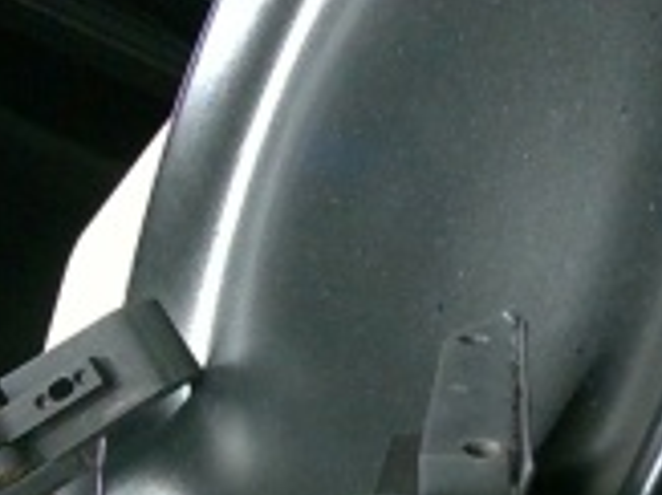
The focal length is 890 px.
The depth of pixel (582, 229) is 11.7 centimetres.
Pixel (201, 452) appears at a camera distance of 22.5 centimetres.
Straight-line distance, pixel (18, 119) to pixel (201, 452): 159.7 centimetres.
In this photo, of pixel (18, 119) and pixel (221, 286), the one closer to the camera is pixel (221, 286).
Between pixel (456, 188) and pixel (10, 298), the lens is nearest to pixel (456, 188).
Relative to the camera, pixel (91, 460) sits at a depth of 25.3 centimetres.
